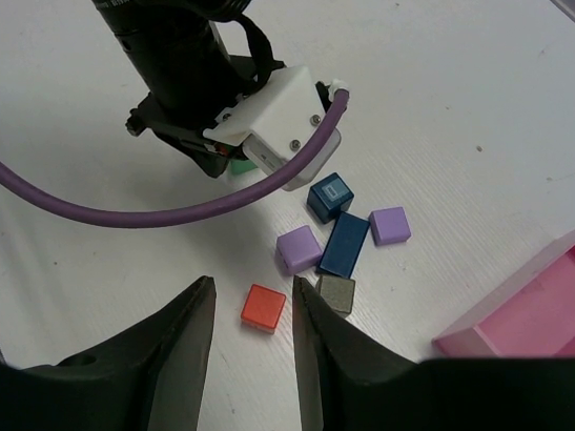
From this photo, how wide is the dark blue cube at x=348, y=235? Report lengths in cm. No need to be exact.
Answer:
3 cm
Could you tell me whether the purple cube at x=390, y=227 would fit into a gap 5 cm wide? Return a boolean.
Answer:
True
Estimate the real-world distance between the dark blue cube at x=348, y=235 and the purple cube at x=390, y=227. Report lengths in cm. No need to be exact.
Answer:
4 cm
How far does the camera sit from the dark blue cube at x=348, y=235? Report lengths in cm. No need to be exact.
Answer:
37 cm
